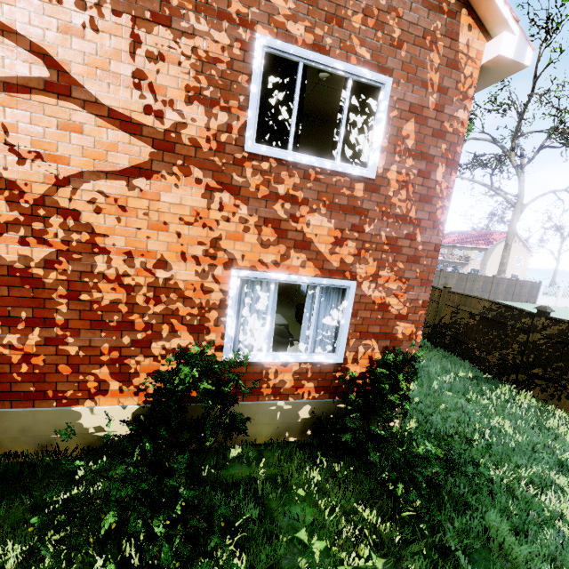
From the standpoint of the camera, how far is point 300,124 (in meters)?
4.09

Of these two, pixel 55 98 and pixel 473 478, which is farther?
pixel 473 478

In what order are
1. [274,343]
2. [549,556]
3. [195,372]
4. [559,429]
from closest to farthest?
[195,372], [549,556], [274,343], [559,429]

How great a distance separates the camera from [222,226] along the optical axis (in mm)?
3934

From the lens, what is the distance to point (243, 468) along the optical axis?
419 centimetres

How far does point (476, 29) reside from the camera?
4.34 metres

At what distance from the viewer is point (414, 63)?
13.8 ft

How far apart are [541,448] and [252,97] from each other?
785 centimetres

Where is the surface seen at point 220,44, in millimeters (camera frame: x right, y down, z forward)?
(-797, -2972, 3516)

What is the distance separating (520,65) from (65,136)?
647 cm

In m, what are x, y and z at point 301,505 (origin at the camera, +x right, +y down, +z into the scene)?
(0.23, 2.90, 3.73)

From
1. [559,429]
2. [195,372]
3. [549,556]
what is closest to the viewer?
[195,372]

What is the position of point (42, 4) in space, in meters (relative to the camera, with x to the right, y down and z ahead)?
(-2.58, -2.98, 3.03)

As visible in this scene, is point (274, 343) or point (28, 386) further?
point (274, 343)

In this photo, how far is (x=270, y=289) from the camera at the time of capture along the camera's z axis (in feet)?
14.1

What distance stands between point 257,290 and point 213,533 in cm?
297

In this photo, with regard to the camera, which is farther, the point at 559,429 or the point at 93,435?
the point at 559,429

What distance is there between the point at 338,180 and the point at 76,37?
3490 mm

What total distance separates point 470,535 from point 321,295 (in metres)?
3.51

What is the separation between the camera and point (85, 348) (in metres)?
3.78

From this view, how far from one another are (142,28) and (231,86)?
3.64ft

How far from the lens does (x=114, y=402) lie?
13.1 ft

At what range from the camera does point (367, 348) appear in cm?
493
